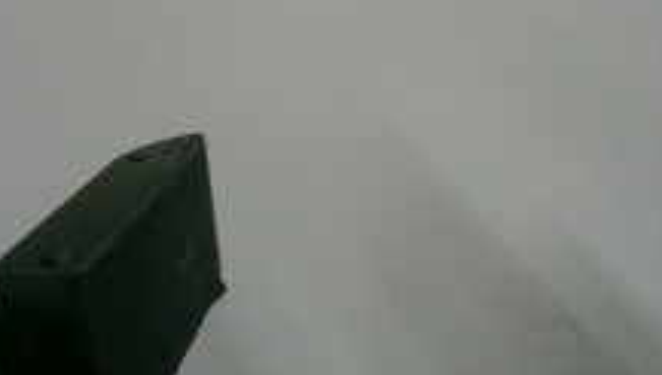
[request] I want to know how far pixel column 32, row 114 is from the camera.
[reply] Approximately 194 millimeters.
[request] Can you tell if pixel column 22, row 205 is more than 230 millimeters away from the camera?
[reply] no
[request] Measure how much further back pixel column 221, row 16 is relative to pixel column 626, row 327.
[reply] Something like 71 millimeters.
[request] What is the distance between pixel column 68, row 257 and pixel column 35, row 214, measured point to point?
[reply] Looks like 113 millimeters.
